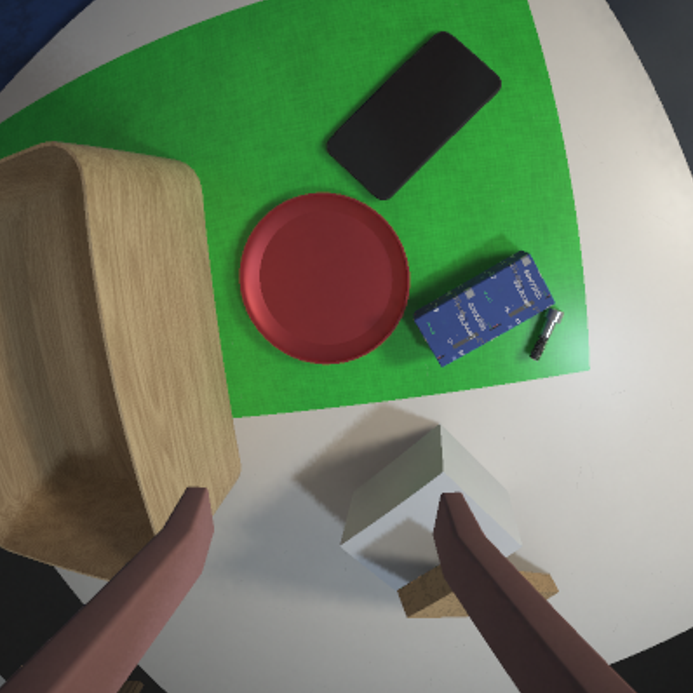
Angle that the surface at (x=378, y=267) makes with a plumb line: 90 deg
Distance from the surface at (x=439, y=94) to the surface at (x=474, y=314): 17.7 cm
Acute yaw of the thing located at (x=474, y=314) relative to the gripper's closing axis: 34 deg
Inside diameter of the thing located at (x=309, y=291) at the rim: 14.1 cm
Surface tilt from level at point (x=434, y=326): 0 deg
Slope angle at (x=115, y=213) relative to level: 90 deg
